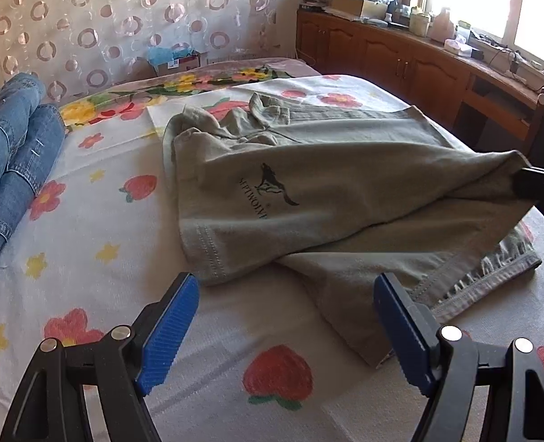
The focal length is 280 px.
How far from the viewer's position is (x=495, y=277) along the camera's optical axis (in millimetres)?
149

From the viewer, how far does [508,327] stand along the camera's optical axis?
0.427 feet

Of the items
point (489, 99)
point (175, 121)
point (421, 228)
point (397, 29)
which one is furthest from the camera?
point (397, 29)

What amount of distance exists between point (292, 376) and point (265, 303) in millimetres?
45

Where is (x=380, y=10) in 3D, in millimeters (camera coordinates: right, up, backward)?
(675, 1332, -1287)

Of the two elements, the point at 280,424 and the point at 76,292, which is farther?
the point at 76,292

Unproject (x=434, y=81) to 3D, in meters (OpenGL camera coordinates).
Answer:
(0.787, 0.672, -1.057)

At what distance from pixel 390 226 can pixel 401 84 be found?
144.3cm

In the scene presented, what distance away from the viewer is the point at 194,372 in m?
0.124

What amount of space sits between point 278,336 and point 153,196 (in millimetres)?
148

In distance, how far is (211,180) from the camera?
19.7cm

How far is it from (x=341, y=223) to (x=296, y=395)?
0.104 metres

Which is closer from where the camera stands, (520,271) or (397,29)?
(520,271)

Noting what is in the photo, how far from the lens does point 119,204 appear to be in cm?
20.6

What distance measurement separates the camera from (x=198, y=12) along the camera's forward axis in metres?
1.480

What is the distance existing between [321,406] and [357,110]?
0.319 m

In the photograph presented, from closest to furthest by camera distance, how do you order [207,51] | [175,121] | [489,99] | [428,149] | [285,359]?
[285,359], [428,149], [175,121], [489,99], [207,51]

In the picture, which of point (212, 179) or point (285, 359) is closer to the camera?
point (285, 359)

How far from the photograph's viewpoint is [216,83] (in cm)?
107.2

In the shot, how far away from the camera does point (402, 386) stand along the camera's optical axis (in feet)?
0.385

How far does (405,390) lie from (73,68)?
218.6 centimetres

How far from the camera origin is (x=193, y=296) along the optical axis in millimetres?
112

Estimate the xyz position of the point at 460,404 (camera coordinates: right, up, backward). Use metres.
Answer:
(0.041, -0.042, -0.041)
